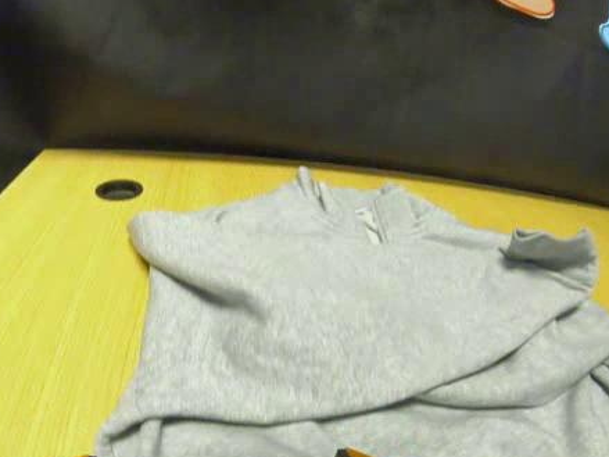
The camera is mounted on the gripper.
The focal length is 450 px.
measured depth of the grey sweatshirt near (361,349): 260 mm
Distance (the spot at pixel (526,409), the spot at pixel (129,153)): 545 mm
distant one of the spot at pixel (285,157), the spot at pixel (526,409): the spot at pixel (285,157)
